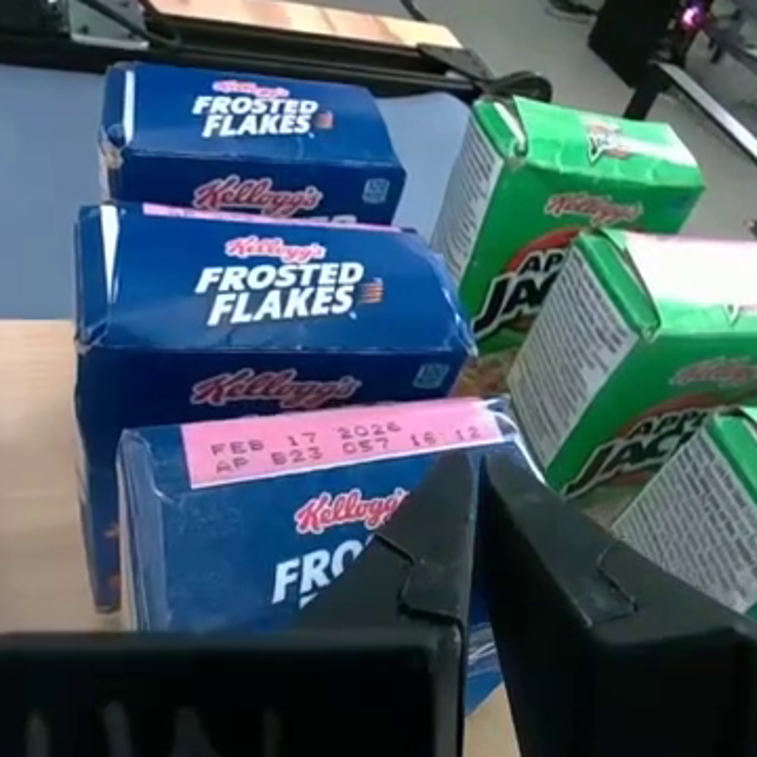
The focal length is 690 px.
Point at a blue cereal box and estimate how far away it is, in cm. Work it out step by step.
Location: (238, 144)
Opposite edges: (103, 129), (395, 159)
Size in the image = √((395 − 103)² + (159 − 129)²) = 294 px
Real size ≈ 7.1 cm
Distance from the camera = focal length × real size ÷ size in the image = 690 × 7.1 ÷ 294 = 16.7 cm
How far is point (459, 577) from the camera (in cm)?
6.8
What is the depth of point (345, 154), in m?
0.177
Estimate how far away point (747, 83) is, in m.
3.470
